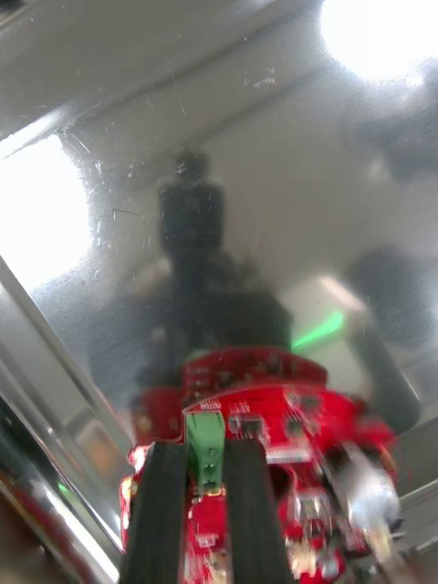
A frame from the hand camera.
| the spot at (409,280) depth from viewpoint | 0.117 m |
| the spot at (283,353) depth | 0.120 m |
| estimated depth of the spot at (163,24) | 0.097 m |
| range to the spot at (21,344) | 0.115 m |
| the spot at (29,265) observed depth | 0.109 m |
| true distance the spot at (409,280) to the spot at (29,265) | 0.121 m |
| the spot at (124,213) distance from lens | 0.108 m |
